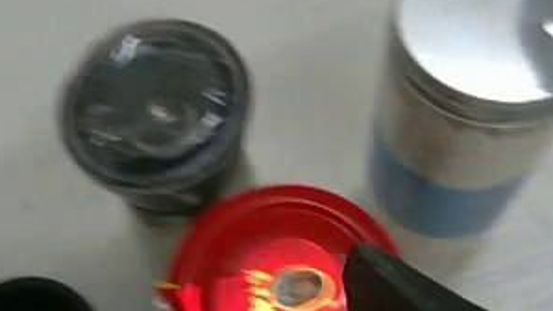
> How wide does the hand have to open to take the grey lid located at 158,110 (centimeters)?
approximately 6 cm
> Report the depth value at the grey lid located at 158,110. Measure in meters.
approximately 0.23 m
